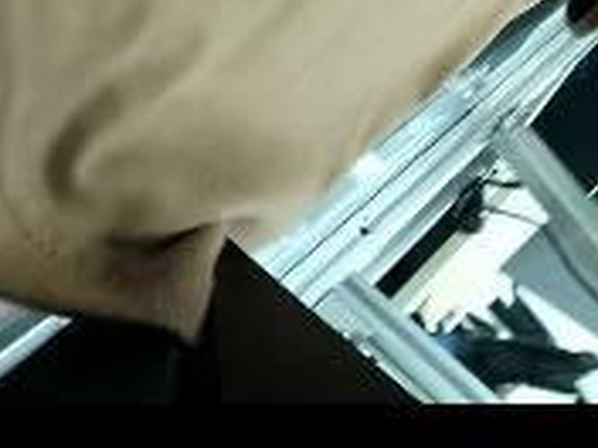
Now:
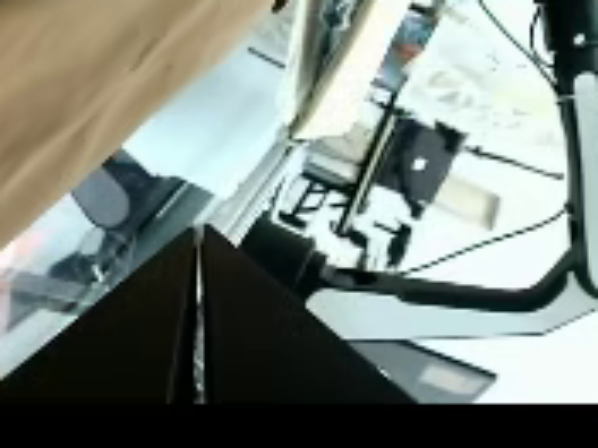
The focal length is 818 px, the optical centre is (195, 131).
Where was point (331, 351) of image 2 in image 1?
on the gripper
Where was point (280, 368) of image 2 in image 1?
on the gripper
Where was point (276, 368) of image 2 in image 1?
on the gripper
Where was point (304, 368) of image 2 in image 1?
on the gripper
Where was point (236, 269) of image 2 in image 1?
on the gripper
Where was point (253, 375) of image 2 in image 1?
on the gripper
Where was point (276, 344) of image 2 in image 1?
on the gripper
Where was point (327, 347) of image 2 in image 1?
on the gripper
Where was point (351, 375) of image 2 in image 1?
on the gripper
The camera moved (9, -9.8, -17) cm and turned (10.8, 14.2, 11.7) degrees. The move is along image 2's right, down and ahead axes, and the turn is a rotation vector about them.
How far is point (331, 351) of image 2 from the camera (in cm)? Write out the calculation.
In image 1: it moves with the camera, so can't triangulate
Depth by eye ~ 12.3 cm
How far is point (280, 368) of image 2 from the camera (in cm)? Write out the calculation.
In image 1: it moves with the camera, so can't triangulate
Depth by eye ~ 12.1 cm
